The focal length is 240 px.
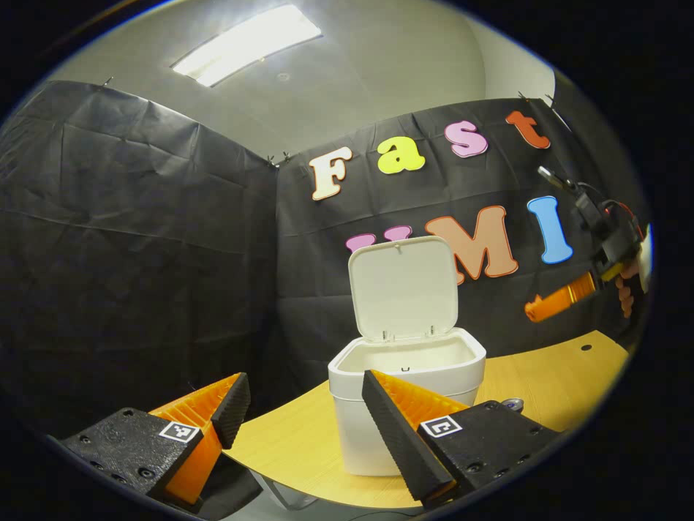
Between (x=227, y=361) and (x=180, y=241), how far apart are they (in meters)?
0.56

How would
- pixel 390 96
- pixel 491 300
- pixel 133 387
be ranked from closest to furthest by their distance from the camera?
pixel 133 387, pixel 491 300, pixel 390 96

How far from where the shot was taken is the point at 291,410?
0.52m

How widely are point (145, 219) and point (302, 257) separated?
0.78 metres

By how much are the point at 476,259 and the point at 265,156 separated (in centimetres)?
125.6

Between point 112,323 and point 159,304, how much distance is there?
0.18 m

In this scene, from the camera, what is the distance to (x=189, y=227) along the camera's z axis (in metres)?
0.66

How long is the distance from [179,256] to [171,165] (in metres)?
0.38

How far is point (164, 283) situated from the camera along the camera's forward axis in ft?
1.79

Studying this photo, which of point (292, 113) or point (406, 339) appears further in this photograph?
point (292, 113)

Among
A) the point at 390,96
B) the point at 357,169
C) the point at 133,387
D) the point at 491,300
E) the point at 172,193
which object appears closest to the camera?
the point at 133,387

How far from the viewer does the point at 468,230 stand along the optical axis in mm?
830

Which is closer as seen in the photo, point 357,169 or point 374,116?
point 357,169

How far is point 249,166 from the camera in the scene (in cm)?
102.0

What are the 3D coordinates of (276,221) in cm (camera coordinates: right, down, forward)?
(-38.8, -25.2, 123.5)

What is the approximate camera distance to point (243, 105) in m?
1.46

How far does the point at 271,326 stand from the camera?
1079 mm

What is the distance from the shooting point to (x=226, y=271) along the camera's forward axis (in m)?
0.83

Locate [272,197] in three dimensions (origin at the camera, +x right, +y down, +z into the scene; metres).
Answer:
(-0.410, -0.410, 1.211)

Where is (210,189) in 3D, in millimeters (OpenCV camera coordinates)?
(-531, -331, 764)

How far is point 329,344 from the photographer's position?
108.4cm

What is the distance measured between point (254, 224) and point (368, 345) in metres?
0.88

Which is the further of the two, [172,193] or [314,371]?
[314,371]
